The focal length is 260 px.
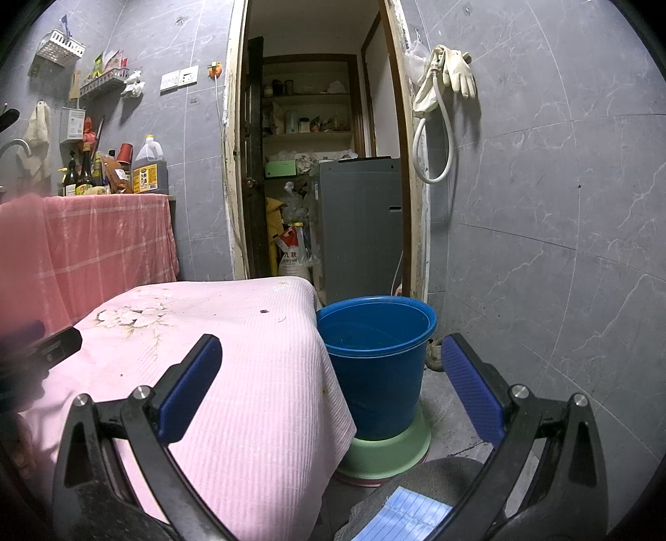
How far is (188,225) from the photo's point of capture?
0.853 m

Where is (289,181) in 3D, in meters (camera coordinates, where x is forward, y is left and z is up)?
(1.851, 0.291, 0.626)

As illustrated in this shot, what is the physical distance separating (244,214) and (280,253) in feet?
3.118

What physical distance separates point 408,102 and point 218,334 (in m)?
1.048

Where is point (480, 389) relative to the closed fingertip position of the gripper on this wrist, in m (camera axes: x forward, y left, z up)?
(-0.061, -0.051, -0.006)

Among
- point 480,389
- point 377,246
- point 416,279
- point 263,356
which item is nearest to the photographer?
point 480,389

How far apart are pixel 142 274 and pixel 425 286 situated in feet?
3.391

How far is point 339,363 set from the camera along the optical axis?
41.8cm

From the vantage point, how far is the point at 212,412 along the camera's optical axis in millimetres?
179

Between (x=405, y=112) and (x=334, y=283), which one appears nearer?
(x=405, y=112)

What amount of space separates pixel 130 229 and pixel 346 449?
70.9cm

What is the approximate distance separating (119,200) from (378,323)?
749 millimetres

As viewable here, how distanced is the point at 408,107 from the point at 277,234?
1266 mm

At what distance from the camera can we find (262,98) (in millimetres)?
1816

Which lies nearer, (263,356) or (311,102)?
(263,356)

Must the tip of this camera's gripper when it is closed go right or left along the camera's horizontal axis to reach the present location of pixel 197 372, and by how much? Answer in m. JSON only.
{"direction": "left", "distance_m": 0.049}

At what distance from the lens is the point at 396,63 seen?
2.777 ft

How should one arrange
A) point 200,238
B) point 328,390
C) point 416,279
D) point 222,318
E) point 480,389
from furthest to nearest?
point 416,279, point 200,238, point 222,318, point 328,390, point 480,389

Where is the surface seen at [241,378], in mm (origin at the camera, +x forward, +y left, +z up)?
(225, 86, -113)

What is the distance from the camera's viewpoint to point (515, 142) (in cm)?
51.2

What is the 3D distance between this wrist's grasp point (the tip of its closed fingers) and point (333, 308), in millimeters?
492

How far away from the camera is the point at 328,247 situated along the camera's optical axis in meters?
1.310

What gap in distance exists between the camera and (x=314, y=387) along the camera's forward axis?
0.255 m

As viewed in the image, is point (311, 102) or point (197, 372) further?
point (311, 102)

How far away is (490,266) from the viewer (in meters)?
0.714

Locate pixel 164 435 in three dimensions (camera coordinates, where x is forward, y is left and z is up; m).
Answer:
(0.051, 0.048, -0.050)

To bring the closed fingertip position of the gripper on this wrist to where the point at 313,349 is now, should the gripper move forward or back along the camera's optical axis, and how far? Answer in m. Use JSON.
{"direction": "forward", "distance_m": 0.163}
